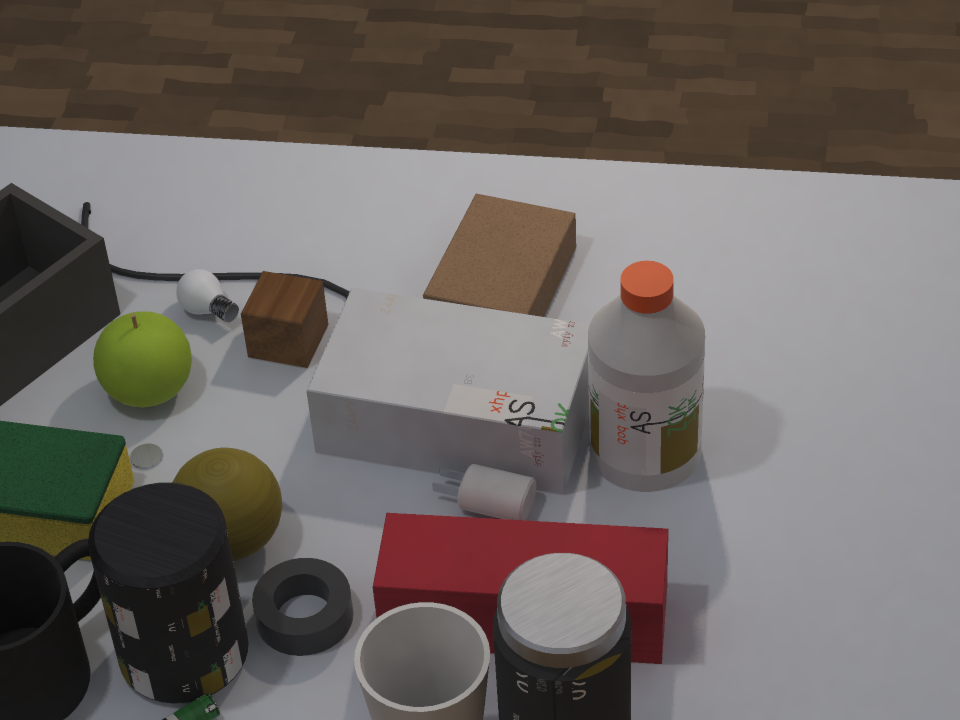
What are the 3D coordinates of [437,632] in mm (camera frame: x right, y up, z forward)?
(-22, -144, 1190)

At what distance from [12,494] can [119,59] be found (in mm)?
1568

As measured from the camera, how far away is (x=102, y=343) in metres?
1.40

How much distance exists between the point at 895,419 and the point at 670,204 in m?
0.24

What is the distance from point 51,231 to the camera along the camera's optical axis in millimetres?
1464

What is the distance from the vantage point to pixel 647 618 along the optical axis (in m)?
1.24

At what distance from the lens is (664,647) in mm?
1274

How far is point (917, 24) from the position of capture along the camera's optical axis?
279.1cm

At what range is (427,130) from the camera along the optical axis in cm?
269.0

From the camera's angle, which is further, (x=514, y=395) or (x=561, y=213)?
(x=561, y=213)

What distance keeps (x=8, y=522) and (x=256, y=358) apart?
206mm

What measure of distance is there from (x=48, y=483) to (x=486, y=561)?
271 mm

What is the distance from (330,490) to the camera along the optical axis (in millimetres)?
1368

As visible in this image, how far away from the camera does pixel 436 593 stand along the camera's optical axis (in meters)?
1.24

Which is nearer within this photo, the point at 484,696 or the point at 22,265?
the point at 484,696

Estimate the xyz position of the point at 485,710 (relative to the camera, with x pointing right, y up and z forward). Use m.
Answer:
(0.003, -0.194, 1.249)
